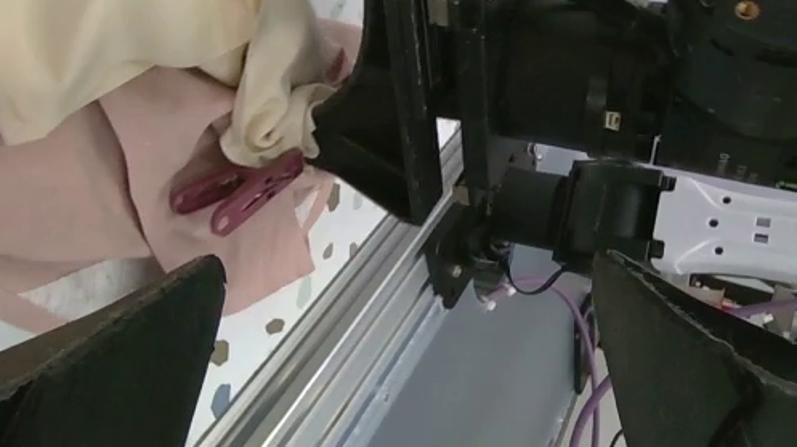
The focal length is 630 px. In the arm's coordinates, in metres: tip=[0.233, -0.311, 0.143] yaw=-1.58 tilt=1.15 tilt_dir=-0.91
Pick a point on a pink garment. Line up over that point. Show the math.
Pink garment: pixel (24, 215)
Where the gripper would land: (85, 184)
Gap right in the picture ~ -0.018 m
Gap up in the picture ~ -0.007 m
Picture right, in the arm's axes = (cos(yaw), sin(yaw)) = (cos(-1.58), sin(-1.58)) = (-0.009, -1.000)
Picture up, in the arm's axes = (-sin(yaw), cos(yaw)) = (1.000, -0.009)
Move = gap right * picture right + gap up * picture up = -0.018 * (-0.009, -1.000) + (-0.007) * (1.000, -0.009) = (-0.007, 0.018) m
Target = tip + move = (0.233, -0.311) + (-0.007, 0.018) = (0.226, -0.293) m
Distance to move = sqrt((-0.007)**2 + 0.018**2) = 0.019 m
Already lined up (within 0.02 m)? 0.019 < 0.02, so yes
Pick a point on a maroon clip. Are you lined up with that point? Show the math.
Maroon clip: pixel (238, 188)
Where the gripper would land: (85, 184)
Gap right in the picture ~ 0.058 m
Gap up in the picture ~ -0.015 m
Picture right, in the arm's axes = (cos(yaw), sin(yaw)) = (cos(-1.58), sin(-1.58)) = (-0.009, -1.000)
Picture up, in the arm's axes = (-sin(yaw), cos(yaw)) = (1.000, -0.009)
Move = gap right * picture right + gap up * picture up = 0.058 * (-0.009, -1.000) + (-0.015) * (1.000, -0.009) = (-0.016, -0.058) m
Target = tip + move = (0.233, -0.311) + (-0.016, -0.058) = (0.217, -0.369) m
Distance to move = sqrt((-0.016)**2 + (-0.058)**2) = 0.060 m
Lined up (within 0.02 m)? 0.060 >= 0.02, so no
